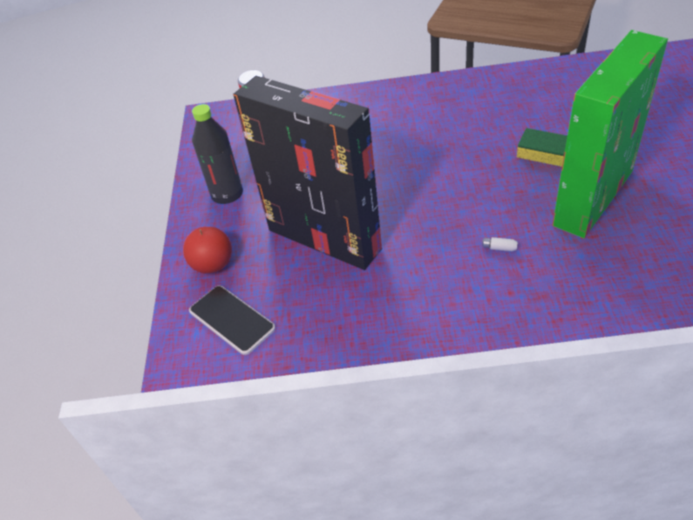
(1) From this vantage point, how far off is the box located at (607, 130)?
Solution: 0.95 meters
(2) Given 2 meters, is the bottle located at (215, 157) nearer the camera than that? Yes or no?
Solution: yes
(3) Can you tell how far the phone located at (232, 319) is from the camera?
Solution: 1.06 meters
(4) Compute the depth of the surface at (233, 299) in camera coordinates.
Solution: 1.09 meters
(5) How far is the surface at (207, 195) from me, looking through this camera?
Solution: 1.28 meters
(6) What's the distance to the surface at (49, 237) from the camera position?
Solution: 2.22 meters
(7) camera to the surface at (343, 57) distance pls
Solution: 2.79 meters
